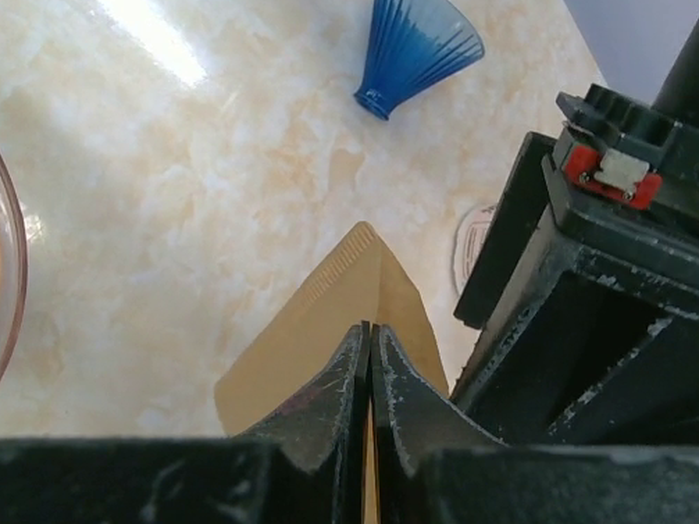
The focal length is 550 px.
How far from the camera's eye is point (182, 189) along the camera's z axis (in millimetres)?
346

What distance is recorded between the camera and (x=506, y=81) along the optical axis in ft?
1.661

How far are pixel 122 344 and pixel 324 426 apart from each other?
279mm

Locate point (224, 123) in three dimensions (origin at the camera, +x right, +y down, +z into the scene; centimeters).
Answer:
(-8.1, -9.0, 36.0)

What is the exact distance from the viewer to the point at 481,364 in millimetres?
119

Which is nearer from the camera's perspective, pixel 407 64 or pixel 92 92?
pixel 92 92

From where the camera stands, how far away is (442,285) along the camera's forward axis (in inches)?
18.33

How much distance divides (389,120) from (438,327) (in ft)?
0.581

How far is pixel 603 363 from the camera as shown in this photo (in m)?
0.109

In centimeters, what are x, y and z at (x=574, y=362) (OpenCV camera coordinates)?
(4.7, 2.1, 11.1)

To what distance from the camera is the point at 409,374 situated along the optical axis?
0.357 feet

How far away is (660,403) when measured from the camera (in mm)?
109

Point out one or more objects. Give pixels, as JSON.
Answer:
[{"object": "brown paper coffee filter", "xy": [305, 342]}]

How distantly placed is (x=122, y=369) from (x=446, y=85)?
13.17 inches

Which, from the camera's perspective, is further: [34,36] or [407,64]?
[407,64]

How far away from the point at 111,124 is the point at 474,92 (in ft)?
1.001

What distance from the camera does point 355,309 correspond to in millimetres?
162

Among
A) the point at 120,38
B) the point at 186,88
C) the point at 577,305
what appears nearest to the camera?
the point at 577,305
